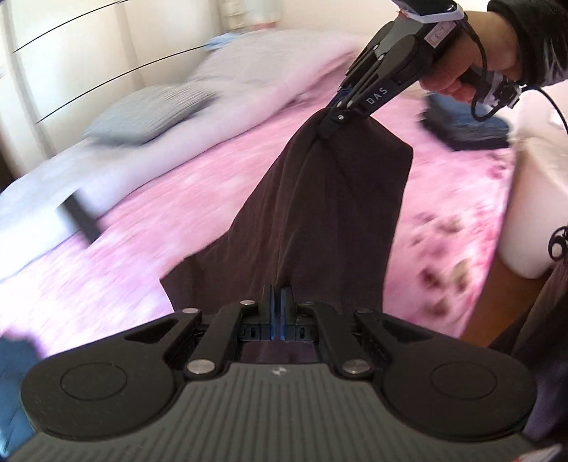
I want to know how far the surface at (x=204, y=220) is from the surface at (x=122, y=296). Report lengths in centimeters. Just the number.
25.0

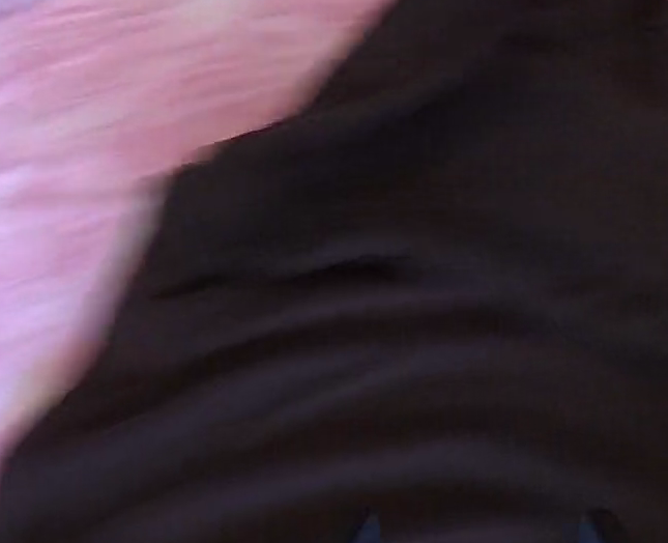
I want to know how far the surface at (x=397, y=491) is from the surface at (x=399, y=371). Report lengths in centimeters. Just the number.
3.9

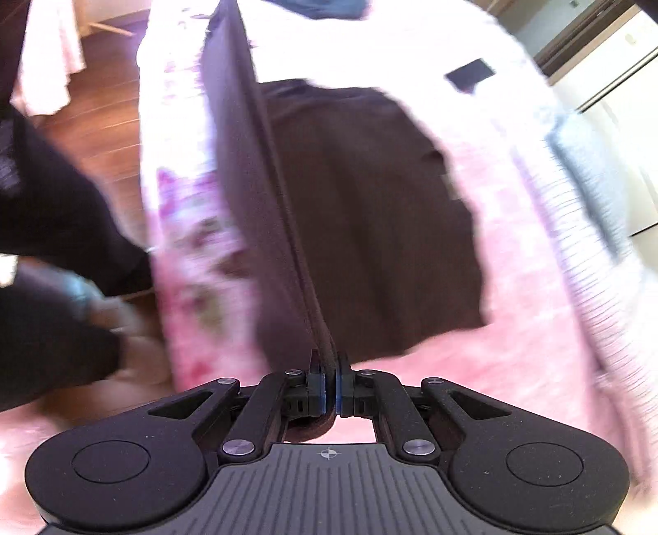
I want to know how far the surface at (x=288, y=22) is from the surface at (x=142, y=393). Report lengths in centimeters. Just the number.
100.6

